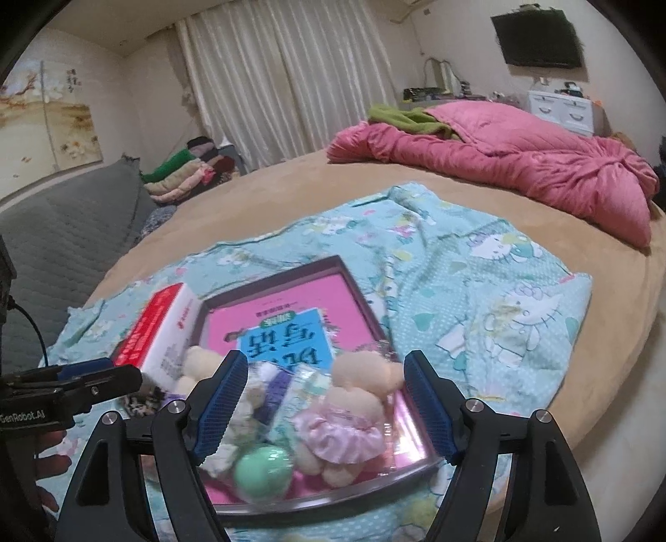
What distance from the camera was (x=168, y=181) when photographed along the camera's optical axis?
5.157ft

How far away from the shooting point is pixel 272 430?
182 mm

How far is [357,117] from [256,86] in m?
1.215

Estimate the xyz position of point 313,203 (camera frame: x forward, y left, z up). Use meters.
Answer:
(0.700, 0.042, 0.230)

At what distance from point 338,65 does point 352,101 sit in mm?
490

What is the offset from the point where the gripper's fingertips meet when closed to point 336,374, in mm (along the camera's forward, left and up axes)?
(47, -5, -27)

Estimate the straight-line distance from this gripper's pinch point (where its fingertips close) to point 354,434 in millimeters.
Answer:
61

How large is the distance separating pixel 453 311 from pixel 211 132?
2.873 meters

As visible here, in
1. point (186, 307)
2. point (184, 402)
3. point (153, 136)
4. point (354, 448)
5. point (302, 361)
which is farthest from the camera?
point (153, 136)

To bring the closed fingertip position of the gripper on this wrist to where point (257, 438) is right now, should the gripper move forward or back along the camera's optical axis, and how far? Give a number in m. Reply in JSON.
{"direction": "forward", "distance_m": 0.041}

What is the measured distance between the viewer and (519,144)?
45.9 centimetres

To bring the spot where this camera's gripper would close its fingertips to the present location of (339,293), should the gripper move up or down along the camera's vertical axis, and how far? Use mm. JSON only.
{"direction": "up", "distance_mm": 26}

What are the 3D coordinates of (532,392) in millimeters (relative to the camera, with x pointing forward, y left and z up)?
(160, -180, -95)

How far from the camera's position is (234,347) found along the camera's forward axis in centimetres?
31.1

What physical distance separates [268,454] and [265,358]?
0.142 m

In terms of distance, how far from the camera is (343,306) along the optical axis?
0.326 m

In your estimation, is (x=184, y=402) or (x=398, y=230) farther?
(x=398, y=230)

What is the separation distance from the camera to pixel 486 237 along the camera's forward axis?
0.344m

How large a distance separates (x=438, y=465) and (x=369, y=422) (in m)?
0.074

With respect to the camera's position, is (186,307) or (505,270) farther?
(186,307)

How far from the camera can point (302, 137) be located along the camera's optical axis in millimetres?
2511

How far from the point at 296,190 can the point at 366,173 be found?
0.842ft

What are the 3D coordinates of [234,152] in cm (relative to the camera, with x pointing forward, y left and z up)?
(228.6, 96.8, 137.6)

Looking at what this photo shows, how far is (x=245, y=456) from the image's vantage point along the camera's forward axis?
14.8cm

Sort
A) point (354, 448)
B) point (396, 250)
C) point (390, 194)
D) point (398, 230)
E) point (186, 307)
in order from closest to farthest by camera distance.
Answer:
point (354, 448), point (186, 307), point (396, 250), point (398, 230), point (390, 194)

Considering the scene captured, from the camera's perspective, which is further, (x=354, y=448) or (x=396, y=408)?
(x=396, y=408)

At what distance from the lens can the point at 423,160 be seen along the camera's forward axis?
702 millimetres
